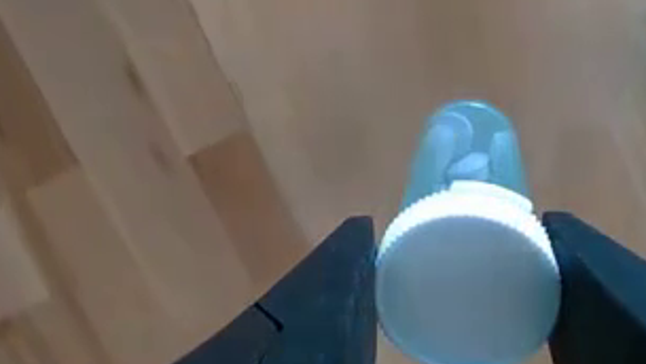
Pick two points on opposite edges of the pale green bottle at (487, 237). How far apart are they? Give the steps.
Real span ≈ 2.2 cm
Edges: (384, 237), (547, 237)
Apparent span = 547 - 384 = 163 px
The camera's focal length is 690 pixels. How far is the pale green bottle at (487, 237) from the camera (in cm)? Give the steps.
Depth = focal length * real span / apparent span = 690 * 2.2 / 163 = 9.3 cm
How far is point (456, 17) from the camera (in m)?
0.165
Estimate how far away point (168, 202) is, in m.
0.317
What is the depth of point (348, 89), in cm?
16.6
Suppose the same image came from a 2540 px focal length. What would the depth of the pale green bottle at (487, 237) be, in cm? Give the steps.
Depth = focal length * real span / apparent span = 2540 * 2.2 / 163 = 34.3 cm
